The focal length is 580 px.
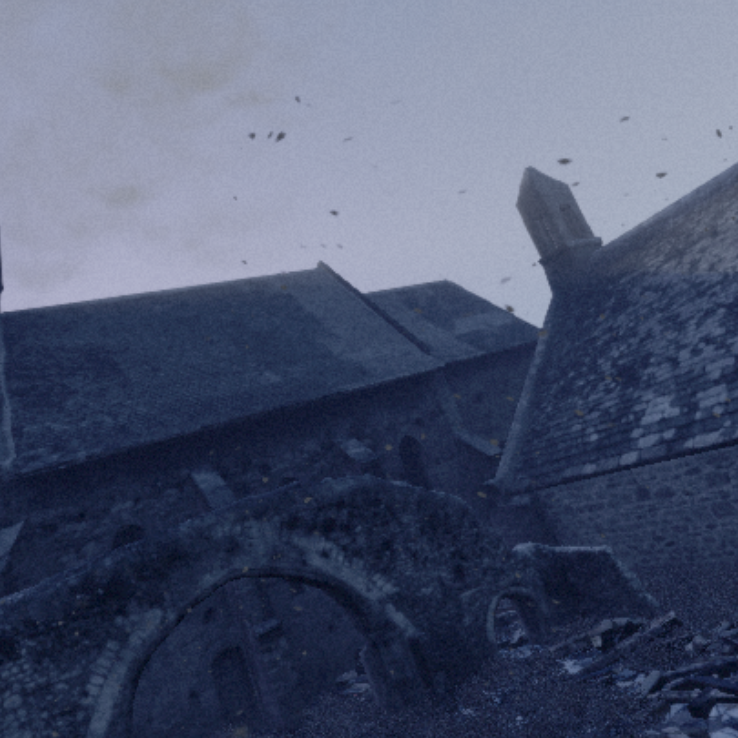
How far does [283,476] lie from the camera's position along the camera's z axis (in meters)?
16.0

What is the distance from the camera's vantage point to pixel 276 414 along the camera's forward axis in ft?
54.3

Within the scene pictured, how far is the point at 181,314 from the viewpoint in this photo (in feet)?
64.2

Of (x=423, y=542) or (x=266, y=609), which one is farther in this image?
(x=266, y=609)

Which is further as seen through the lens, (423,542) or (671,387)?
(671,387)

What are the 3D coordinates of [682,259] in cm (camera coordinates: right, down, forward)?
(841, -298, 1665)

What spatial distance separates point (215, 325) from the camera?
1943 cm

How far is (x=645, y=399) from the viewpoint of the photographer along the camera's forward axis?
1478 centimetres

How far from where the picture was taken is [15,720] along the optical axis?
8405mm

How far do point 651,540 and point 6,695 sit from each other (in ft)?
43.6

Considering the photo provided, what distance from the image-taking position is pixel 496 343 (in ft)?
73.4

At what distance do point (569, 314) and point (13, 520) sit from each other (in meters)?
17.2

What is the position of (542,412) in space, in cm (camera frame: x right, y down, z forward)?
(511, 131, 1816)

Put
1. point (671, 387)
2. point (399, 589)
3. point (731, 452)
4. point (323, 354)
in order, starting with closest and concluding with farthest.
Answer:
point (399, 589) < point (731, 452) < point (671, 387) < point (323, 354)

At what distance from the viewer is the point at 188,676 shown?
1320cm

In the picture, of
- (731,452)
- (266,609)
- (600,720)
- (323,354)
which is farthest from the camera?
(323,354)

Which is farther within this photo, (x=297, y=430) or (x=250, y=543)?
(x=297, y=430)

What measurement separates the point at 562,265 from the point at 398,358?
676 cm

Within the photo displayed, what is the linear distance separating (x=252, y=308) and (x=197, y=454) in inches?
284

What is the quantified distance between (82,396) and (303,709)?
9.52 meters

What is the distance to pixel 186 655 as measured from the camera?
13328 millimetres

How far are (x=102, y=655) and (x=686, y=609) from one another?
10299 millimetres

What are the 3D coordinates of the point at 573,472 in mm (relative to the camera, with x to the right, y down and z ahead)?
(5096, 2628, 15439)
